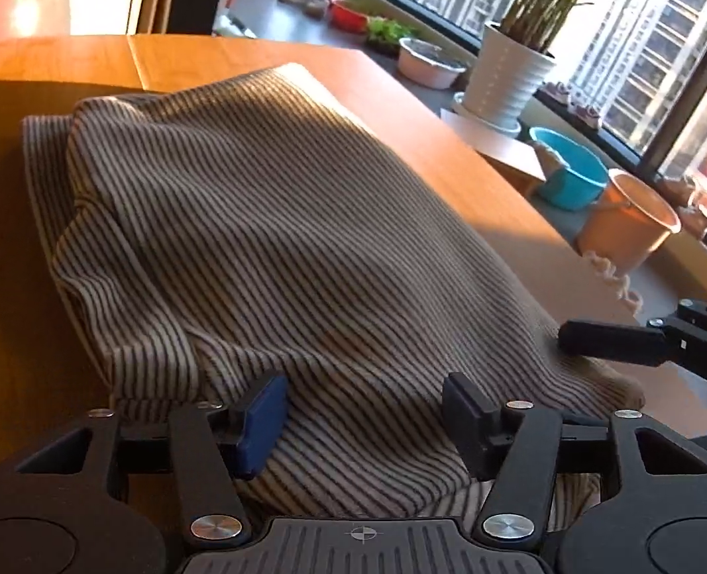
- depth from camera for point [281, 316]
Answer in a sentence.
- Looking through the camera, point [281, 316] is about 17.3 cm away.
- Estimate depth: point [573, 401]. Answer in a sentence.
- The distance between the lens and point [573, 401] is 17.9 cm.
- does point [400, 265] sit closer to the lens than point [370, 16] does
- yes
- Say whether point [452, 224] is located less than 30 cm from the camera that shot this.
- yes
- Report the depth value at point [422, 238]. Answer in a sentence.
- The camera sees point [422, 238] at a depth of 21.2 cm.
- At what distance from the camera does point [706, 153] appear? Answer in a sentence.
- Relative to the camera, point [706, 153] sits at a depth of 154.2 cm.
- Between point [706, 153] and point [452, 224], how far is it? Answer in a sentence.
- The 3D distance between point [452, 224] and point [706, 153] comes to 193.8 cm.
